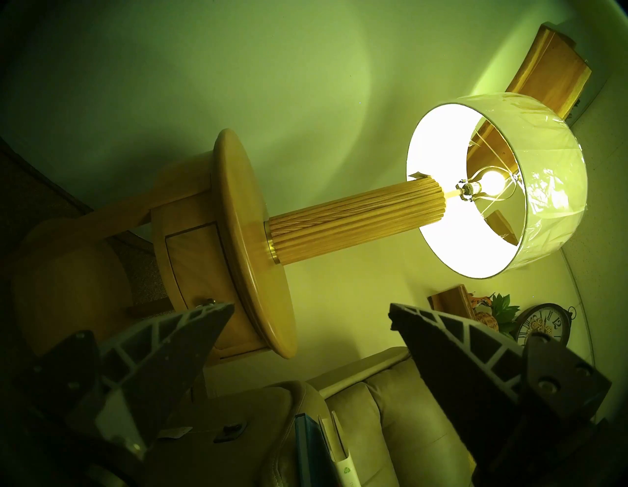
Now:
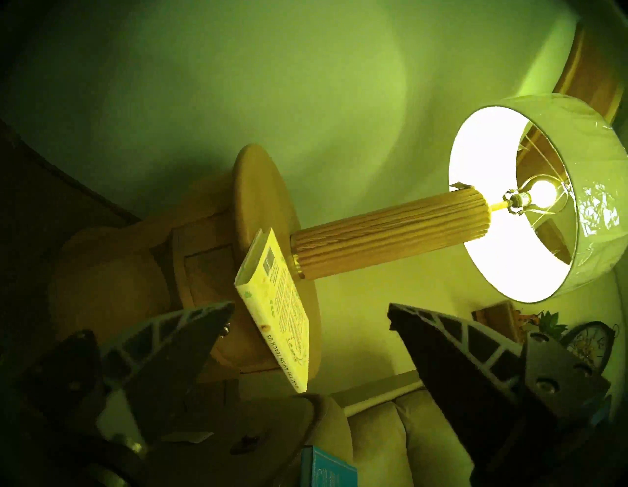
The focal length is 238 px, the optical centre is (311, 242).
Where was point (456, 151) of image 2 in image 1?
[414, 145]
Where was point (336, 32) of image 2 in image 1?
[310, 27]
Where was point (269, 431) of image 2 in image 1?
[251, 418]
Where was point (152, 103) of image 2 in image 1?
[121, 87]
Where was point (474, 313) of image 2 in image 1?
[430, 298]
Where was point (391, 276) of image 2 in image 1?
[352, 266]
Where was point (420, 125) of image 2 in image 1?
[380, 121]
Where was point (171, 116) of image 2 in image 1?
[139, 101]
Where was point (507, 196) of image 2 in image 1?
[460, 185]
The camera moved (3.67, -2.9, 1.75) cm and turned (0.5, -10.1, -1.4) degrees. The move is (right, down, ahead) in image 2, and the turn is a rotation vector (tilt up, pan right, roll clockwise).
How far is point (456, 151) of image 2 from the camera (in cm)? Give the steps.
In image 1: (414, 145)
Lens distortion: too large to triangulate
Depth: about 60.5 cm
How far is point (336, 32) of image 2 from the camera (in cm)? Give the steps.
In image 1: (310, 27)
Lens distortion: too large to triangulate
Depth: about 42.7 cm
